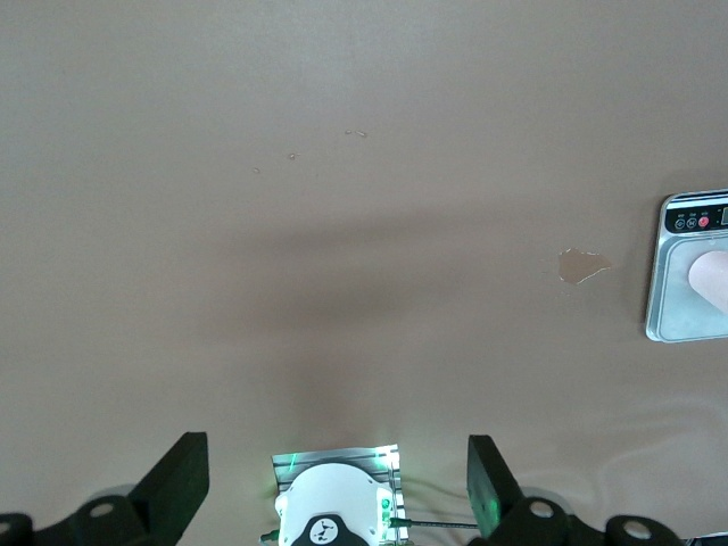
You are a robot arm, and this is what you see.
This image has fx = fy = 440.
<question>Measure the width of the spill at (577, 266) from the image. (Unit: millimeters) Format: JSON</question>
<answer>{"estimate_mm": 55}</answer>
